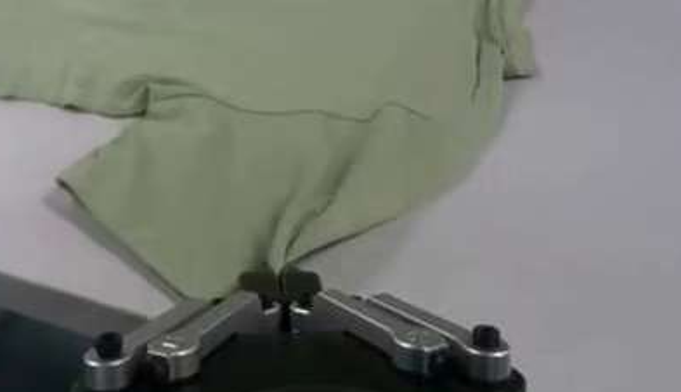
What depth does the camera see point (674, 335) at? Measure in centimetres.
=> 24.6 centimetres
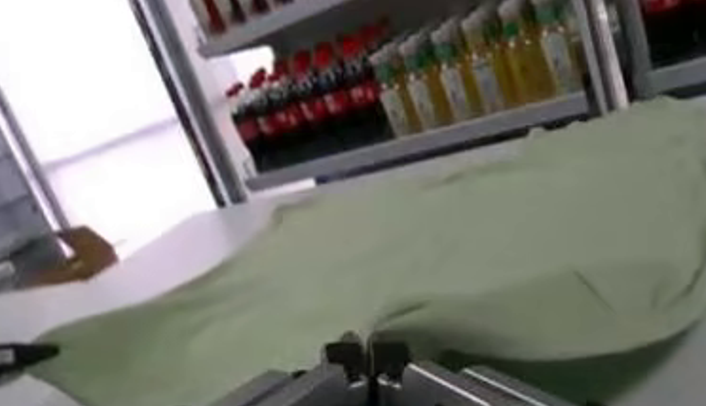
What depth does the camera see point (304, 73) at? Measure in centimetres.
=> 148.7 centimetres
